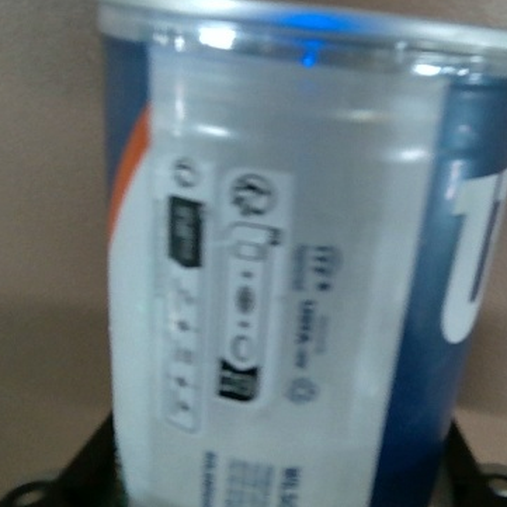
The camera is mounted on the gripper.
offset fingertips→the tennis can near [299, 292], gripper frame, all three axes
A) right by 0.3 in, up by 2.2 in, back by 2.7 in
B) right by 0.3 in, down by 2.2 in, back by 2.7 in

A)

